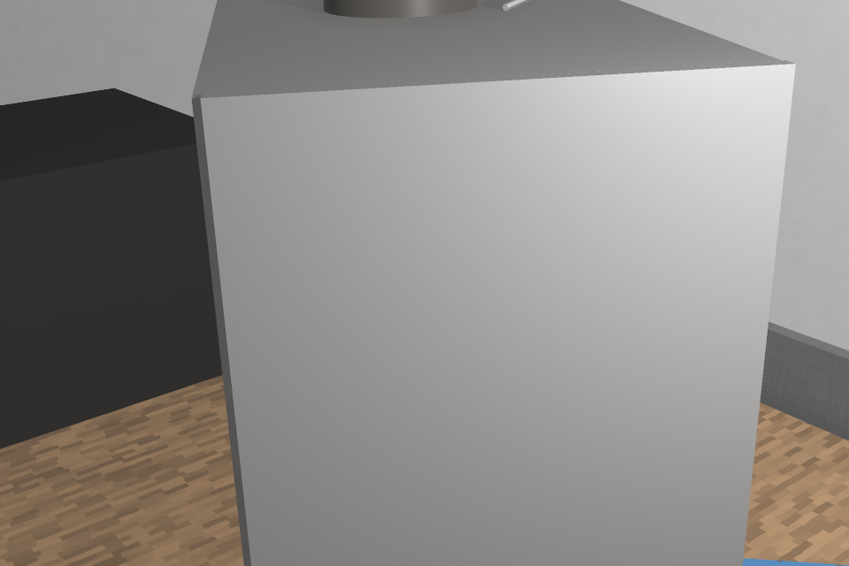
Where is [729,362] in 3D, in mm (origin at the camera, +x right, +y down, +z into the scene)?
(134, 35, 460)

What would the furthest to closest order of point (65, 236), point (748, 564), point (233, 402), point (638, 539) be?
1. point (65, 236)
2. point (748, 564)
3. point (638, 539)
4. point (233, 402)

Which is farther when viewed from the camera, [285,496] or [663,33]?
[663,33]

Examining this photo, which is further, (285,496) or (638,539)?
(638,539)

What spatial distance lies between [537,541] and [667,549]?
0.065 metres

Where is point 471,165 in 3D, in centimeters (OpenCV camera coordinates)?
(1.9, -4.6, 40.9)

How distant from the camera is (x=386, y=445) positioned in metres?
0.450

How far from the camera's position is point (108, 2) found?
366.4cm

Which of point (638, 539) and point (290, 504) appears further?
point (638, 539)

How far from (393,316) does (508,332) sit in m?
0.050

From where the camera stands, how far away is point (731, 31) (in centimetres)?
263.3

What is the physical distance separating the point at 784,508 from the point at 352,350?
0.823 m

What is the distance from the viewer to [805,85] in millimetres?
2589

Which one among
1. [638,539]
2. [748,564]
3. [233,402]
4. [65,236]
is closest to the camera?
[233,402]

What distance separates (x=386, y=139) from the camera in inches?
15.74

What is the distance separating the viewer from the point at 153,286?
1.776 m

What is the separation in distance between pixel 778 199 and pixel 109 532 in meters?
0.875

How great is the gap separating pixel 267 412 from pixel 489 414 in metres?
0.095

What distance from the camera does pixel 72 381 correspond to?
1.734m

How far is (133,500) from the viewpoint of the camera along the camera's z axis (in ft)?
3.801

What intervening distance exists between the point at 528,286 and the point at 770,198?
107mm

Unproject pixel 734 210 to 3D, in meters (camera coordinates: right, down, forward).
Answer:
(0.129, -0.030, 0.433)

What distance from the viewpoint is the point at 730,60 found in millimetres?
426
